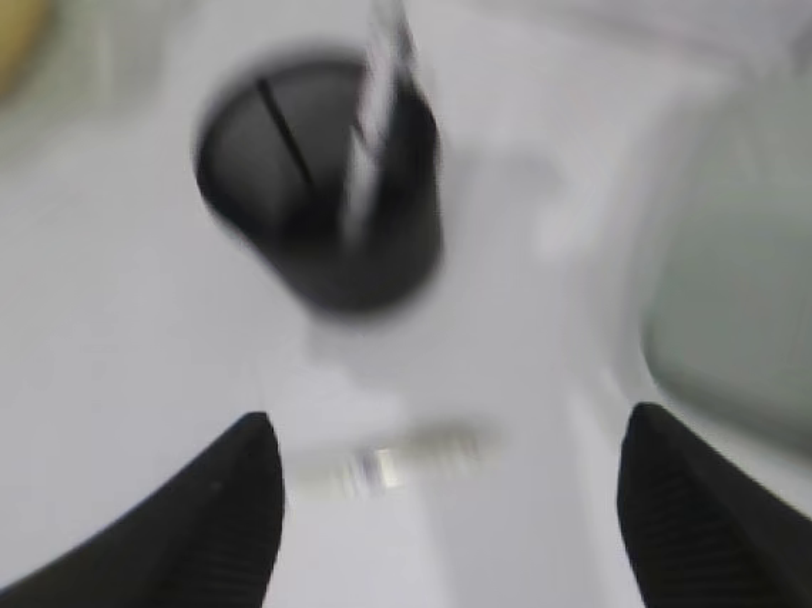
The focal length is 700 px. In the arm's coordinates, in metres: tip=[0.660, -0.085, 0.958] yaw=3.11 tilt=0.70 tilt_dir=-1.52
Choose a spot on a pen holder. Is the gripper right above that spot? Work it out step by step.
Pen holder: pixel (277, 138)
Going straight down, the gripper lands at: (472, 490)
Offset right in the picture ≈ -0.072 m
Offset up in the picture ≈ 0.131 m
Picture right, in the arm's axes = (cos(yaw), sin(yaw)) = (cos(3.11), sin(3.11)) = (-1.000, 0.032)
Picture up, in the arm's axes = (-sin(yaw), cos(yaw)) = (-0.032, -1.000)
Move = offset right * picture right + offset up * picture up = -0.072 * (-1.000, 0.032) + 0.131 * (-0.032, -1.000) = (0.068, -0.133) m
New position = tip + move = (0.660, -0.085) + (0.068, -0.133) = (0.728, -0.218) m
Distance to move = sqrt(0.068^2 + (-0.133)^2) = 0.149 m
Lined up (within 0.02 m)? 0.149 >= 0.02, so no
